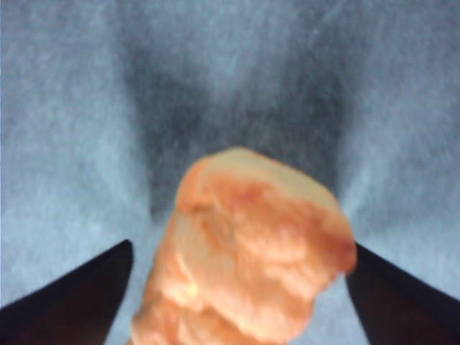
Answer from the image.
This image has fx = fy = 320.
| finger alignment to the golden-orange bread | Right: 5 millimeters, up: 25 millimeters |
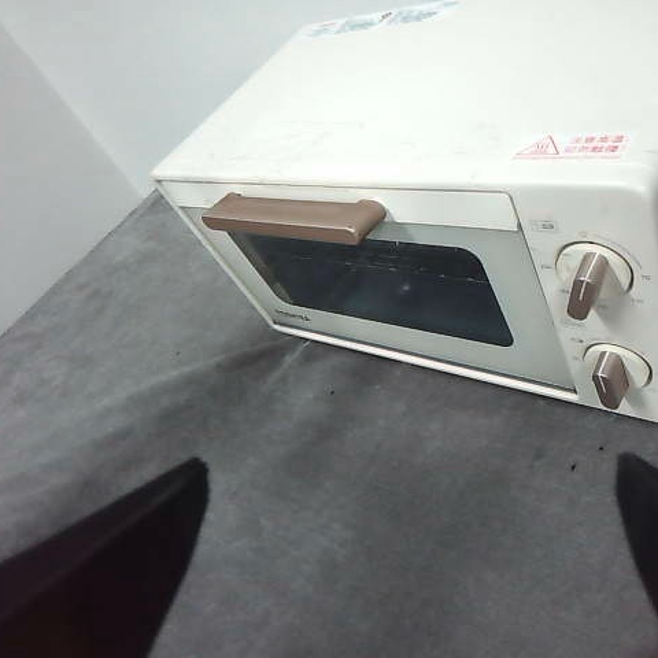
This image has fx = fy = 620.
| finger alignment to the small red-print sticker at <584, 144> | Right: 76 millimeters, up: 48 millimeters |
